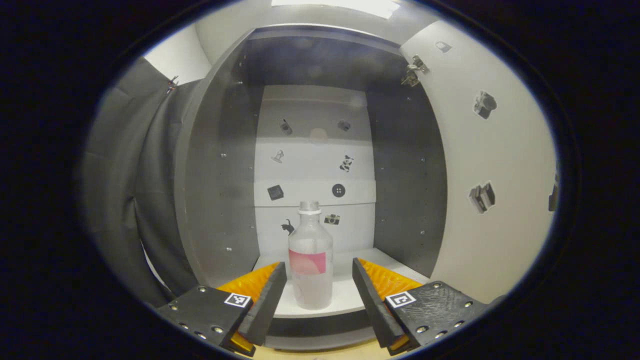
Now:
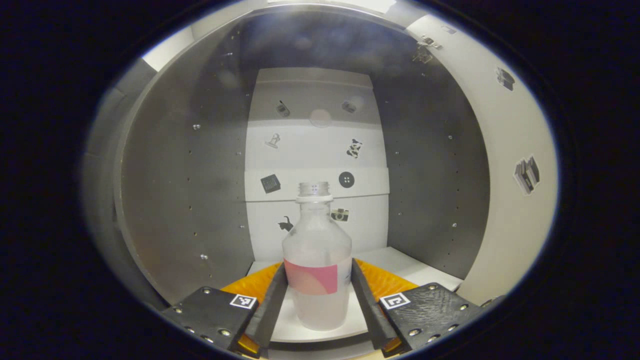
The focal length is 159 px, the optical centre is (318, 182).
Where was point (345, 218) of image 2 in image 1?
[336, 222]
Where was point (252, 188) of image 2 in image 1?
[260, 196]
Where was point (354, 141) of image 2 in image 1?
[346, 157]
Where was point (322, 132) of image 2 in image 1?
[319, 149]
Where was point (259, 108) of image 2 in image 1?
[265, 126]
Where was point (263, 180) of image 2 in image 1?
[269, 189]
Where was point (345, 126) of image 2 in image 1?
[340, 143]
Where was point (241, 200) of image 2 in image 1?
[251, 206]
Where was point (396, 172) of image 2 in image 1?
[382, 184]
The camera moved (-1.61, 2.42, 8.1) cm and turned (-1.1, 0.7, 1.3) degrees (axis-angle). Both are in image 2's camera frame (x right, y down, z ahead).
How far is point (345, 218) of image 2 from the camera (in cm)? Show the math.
Match in image 1: (336, 222)
Lens distortion: too large to triangulate
Depth by eye: about 39.1 cm
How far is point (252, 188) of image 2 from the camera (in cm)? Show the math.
Match in image 1: (260, 196)
Lens distortion: small
Corrected for the turn = (260, 196) rotated by (1.1, -0.7, -1.3) degrees = (258, 194)
Disparity in x = 258 - 252 = 6 px, too small to triangulate
Depth by eye: about 35.7 cm
